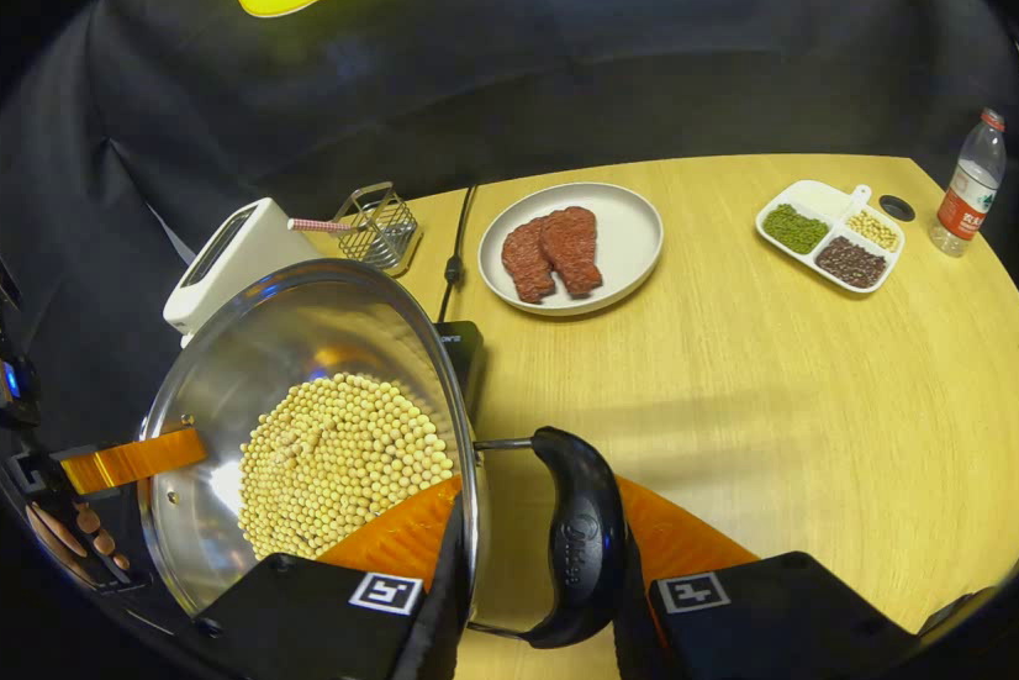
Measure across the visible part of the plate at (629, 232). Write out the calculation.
Actual size ≈ 20.8 cm
Edge pixels: (479, 249), (660, 249)
Apparent size = 660 - 479 = 181 px
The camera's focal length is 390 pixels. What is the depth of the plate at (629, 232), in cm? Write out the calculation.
Distance from the camera = focal length · actual size / apparent size = 390 · 20.8 / 181 = 44.8 cm
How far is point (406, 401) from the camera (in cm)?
20.4
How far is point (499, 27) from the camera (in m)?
0.382
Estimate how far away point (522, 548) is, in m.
0.259
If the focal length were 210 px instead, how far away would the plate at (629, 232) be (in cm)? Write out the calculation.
Distance from the camera = focal length · actual size / apparent size = 210 · 20.8 / 181 = 24.1 cm
